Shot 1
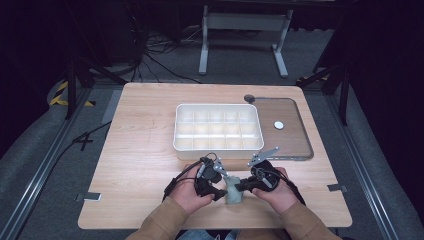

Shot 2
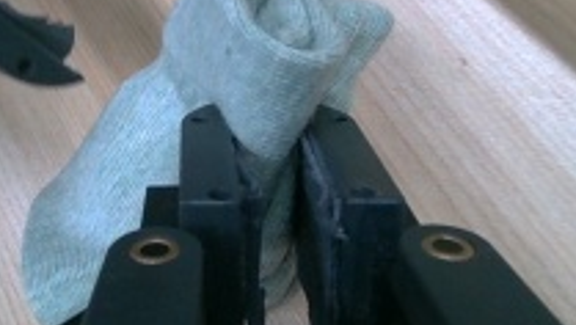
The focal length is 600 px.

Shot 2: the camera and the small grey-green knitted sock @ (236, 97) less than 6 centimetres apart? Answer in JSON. {"value": false}
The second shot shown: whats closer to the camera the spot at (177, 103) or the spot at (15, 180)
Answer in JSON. {"value": "spot at (177, 103)"}
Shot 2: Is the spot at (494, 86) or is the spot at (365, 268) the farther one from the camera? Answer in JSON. {"value": "spot at (494, 86)"}
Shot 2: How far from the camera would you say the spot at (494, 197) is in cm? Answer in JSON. {"value_cm": 13.3}
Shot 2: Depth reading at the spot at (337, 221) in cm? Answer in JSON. {"value_cm": 7.4}
